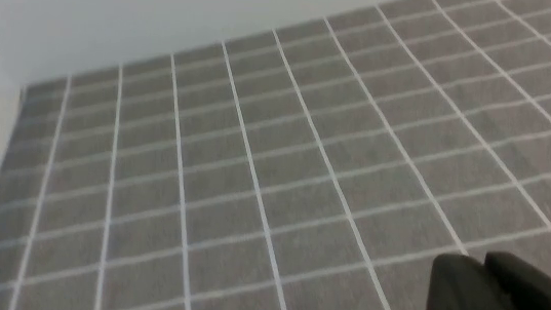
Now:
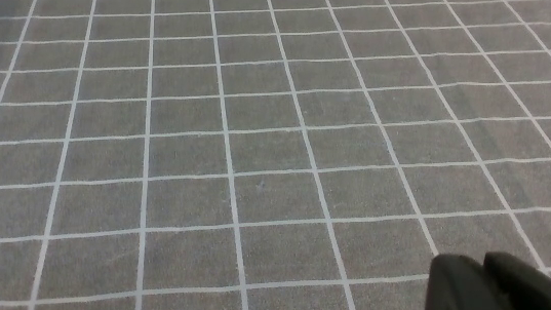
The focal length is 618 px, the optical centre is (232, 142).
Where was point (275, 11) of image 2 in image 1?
[291, 68]
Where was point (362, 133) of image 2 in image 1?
[392, 172]
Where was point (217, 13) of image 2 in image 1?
[236, 80]
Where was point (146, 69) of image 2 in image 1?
[175, 144]
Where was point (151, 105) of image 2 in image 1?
[183, 177]
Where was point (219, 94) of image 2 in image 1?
[247, 157]
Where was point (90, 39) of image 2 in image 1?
[120, 125]
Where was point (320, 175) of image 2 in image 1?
[355, 219]
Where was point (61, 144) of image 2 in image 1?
[102, 226]
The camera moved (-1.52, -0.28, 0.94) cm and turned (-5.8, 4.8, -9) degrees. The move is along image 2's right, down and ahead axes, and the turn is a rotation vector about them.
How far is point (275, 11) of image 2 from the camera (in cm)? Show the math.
Match in image 1: (291, 68)
Lens distortion: small
With the camera's turn undone = (291, 68) rotated by (5.8, -4.8, 9) degrees = (256, 11)
Shift in x = 256 - 275 = -19 px
Pixels from centre = 256 - 232 = 24 px
Depth = (focal length * move right - pixels from centre * move ahead) / shift = (618 * (-1.52) - 24 * 0.94) / (-19) = (-939.36 - 22.56) / (-19) = -961.92 / (-19) = 50.6 cm
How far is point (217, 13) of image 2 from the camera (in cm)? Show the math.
Match in image 1: (236, 80)
Lens distortion: small
With the camera's turn undone = (236, 80) rotated by (5.8, -4.8, 9) degrees = (199, 13)
Shift in x = 199 - 217 = -18 px
Pixels from centre = 199 - 232 = -33 px
Depth = (focal length * move right - pixels from centre * move ahead) / shift = (618 * (-1.52) - (-33) * 0.94) / (-18) = (-939.36 - (-31.02)) / (-18) = -908.34 / (-18) = 50.5 cm
